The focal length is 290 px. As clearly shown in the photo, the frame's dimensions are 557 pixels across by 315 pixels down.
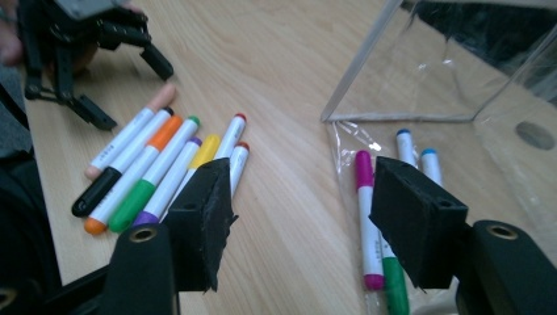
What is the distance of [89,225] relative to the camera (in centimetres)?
22.3

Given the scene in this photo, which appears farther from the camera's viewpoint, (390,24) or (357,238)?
(357,238)

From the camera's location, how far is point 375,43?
23.5 centimetres

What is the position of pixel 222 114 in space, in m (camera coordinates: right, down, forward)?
(-0.062, -0.050, 0.324)

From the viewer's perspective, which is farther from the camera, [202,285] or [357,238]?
[357,238]

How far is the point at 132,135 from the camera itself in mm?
278

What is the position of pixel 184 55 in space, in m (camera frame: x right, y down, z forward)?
(-0.124, -0.138, 0.380)

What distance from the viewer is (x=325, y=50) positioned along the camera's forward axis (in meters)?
0.42

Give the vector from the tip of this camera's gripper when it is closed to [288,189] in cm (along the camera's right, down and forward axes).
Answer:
(0.2, 2.2, 16.4)

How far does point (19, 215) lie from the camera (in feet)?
0.96

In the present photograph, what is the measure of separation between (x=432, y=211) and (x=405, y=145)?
25.6 cm

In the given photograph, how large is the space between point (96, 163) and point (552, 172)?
0.48 metres

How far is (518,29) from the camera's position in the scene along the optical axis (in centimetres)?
27.7

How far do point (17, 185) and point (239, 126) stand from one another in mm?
259

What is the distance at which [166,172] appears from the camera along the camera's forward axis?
26.1 cm

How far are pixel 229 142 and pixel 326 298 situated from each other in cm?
16.5

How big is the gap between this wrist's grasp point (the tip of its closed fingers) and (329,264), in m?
0.15

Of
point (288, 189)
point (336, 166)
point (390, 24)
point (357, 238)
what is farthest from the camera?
point (336, 166)

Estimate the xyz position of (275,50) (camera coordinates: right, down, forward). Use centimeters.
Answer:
(-0.3, -15.5, 40.9)

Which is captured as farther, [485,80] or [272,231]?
[485,80]

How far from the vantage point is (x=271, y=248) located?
241mm

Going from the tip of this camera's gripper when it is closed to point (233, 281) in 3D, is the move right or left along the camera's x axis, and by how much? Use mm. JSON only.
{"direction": "left", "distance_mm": 44}

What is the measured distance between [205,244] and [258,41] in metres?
0.40

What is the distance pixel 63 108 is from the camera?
0.30 metres

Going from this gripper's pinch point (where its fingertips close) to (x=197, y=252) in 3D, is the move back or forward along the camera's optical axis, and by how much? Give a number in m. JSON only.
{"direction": "back", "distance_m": 0.041}

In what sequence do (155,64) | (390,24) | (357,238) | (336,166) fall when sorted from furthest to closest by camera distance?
1. (155,64)
2. (336,166)
3. (357,238)
4. (390,24)

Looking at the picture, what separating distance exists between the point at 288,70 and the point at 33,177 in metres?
0.33
